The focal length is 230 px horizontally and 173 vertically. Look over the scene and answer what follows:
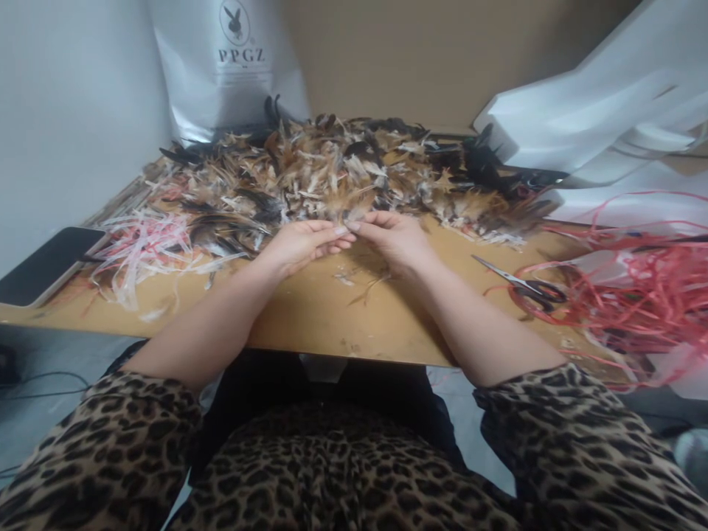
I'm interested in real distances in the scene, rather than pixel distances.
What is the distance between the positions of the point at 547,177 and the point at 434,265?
20.02 inches

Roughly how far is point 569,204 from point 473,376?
42.3cm

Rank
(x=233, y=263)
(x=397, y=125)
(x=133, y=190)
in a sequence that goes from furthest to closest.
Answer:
(x=397, y=125) → (x=133, y=190) → (x=233, y=263)

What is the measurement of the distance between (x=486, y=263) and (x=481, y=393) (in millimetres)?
244

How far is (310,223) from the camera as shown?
0.967ft

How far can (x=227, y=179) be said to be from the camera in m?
0.384

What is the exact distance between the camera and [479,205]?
0.437 meters

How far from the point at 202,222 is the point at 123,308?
0.193 metres

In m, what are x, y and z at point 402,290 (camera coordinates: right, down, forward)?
(0.066, 0.048, 0.356)

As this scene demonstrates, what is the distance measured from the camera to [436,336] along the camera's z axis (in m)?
0.322

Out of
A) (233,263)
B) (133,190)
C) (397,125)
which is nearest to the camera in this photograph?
(233,263)

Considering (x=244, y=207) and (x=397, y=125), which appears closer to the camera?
(x=244, y=207)

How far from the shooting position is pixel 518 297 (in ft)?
1.279

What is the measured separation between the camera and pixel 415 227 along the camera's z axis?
284 millimetres

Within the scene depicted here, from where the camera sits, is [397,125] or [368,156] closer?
[368,156]

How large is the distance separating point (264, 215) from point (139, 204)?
247 mm

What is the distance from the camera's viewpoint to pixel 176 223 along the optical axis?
0.333m

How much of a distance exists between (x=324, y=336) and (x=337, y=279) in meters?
0.106

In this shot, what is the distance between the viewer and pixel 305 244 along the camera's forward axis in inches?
10.54

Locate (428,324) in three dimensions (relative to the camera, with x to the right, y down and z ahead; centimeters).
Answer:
(9.3, 10.2, 33.0)

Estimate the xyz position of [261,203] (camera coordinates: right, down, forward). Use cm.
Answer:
(-14.7, -13.1, 34.7)

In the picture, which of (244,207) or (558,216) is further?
(558,216)

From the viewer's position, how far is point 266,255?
0.255m
